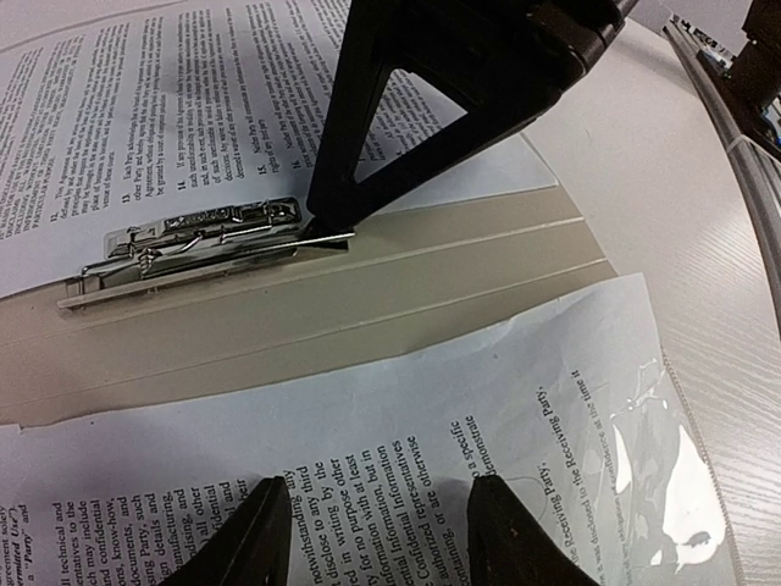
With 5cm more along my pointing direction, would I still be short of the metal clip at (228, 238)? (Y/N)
Y
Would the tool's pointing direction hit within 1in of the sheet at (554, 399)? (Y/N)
N
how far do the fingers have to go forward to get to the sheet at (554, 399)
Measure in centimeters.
3.8cm
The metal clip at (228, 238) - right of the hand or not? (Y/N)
N
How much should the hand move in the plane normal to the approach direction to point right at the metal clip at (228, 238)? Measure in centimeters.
left 5.3cm / up 4.3cm
